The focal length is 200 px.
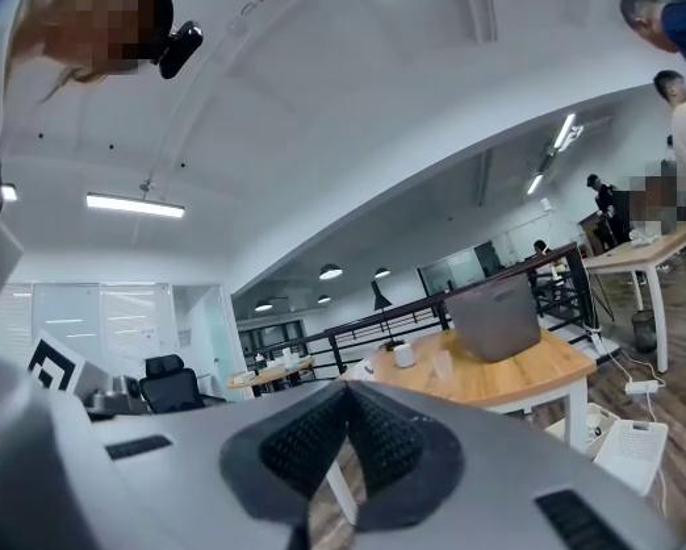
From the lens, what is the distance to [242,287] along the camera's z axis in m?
3.39

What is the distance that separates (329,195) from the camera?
7.708 ft

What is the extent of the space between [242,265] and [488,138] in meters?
3.92

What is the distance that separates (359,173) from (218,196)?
2.57 metres

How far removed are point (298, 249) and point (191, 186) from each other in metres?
2.16

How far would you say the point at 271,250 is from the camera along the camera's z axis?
291.8cm

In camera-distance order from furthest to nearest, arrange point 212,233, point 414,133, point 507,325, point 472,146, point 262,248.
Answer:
point 212,233 > point 262,248 > point 414,133 > point 472,146 > point 507,325

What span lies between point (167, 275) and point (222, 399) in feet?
9.30

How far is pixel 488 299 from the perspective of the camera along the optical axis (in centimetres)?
53.3

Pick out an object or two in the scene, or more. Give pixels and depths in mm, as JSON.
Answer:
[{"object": "basket", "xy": [493, 317], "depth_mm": 526}]

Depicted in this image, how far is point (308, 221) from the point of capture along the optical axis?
98.71 inches

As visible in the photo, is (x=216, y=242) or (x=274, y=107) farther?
(x=216, y=242)

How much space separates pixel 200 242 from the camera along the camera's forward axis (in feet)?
10.92

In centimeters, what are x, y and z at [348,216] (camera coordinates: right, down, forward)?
(6.7, -67.3, 223.2)

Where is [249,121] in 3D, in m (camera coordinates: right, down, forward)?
(-1.248, -2.037, 2.143)

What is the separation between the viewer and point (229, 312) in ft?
11.03

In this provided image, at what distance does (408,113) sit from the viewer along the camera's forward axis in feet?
6.01

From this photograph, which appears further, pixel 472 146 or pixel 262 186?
pixel 262 186
